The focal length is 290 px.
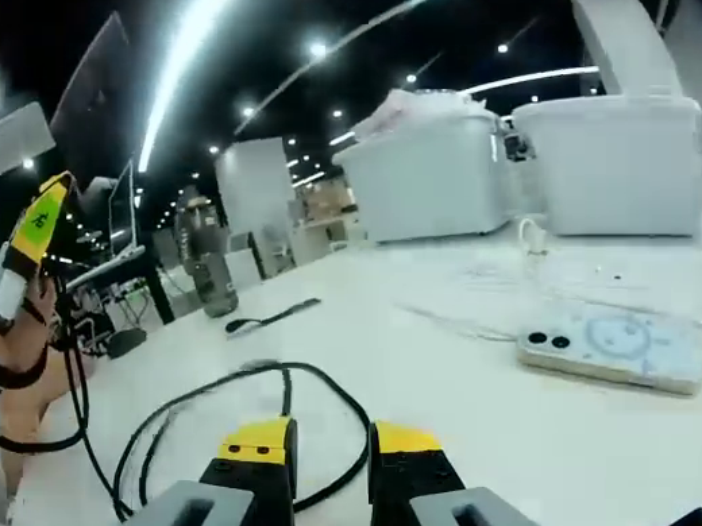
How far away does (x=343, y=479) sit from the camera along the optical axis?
11.1 centimetres

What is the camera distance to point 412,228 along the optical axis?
0.70 m

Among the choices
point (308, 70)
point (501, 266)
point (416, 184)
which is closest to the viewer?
point (501, 266)

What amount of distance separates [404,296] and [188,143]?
512.6 cm

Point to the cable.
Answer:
(285,378)

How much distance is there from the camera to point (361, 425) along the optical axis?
0.497 ft

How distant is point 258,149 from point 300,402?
17.371 feet

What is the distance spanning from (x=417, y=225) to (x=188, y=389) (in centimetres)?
60.1

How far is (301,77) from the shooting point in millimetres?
3456

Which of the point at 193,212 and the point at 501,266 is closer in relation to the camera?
the point at 501,266

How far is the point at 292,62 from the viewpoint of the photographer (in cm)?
296.3

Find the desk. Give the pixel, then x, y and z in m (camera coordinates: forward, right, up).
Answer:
(434, 364), at (0.195, 0.062, -0.074)

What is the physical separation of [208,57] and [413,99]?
10.294 feet

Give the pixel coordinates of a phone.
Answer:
(616, 344)

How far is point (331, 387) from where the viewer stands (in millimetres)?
199

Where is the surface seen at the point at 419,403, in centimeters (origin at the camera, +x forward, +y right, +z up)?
(15.8, 4.3, -8.7)

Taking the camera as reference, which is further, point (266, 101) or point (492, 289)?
point (266, 101)

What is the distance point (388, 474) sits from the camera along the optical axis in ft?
0.21

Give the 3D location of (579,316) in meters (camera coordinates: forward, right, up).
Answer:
(0.161, 0.172, -0.036)

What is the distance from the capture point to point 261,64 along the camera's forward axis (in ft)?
9.19
